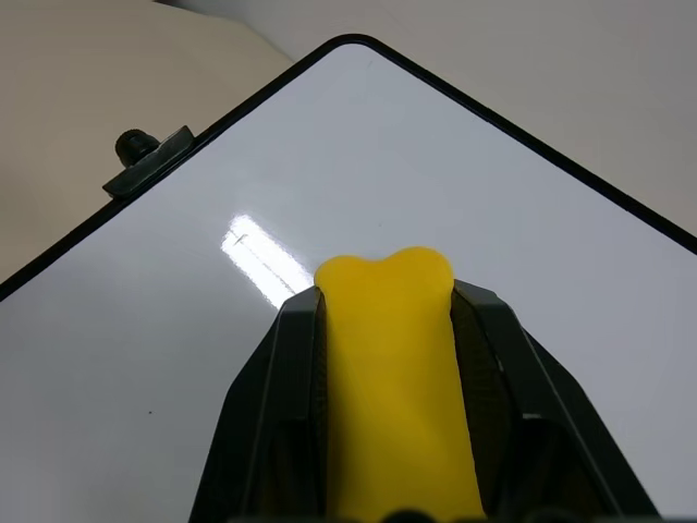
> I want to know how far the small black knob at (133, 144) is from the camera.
The camera is 0.136 metres from the small black knob at (133, 144).
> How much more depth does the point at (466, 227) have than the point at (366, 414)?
0.040 metres more distance.
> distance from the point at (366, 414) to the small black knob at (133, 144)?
Straight line: 0.110 metres.
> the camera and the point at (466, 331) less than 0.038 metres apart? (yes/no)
No
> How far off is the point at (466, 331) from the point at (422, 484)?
I get 0.029 metres.
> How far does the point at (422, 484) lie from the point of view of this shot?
That's 0.078 metres.
